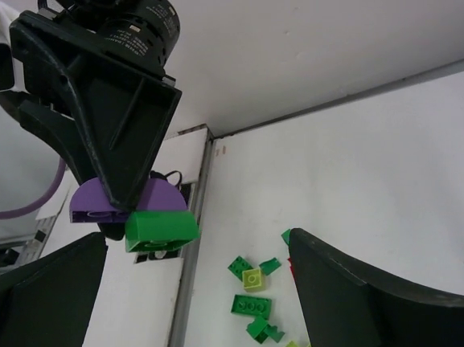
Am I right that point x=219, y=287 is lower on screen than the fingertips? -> Yes.
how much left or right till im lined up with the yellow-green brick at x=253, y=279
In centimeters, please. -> 8.3 centimeters to the right to line up with the yellow-green brick at x=253, y=279.
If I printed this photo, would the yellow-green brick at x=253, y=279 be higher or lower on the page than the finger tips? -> The yellow-green brick at x=253, y=279 is lower in the photo.
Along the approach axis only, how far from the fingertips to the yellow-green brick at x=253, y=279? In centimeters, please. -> Something like 15.4 centimeters.
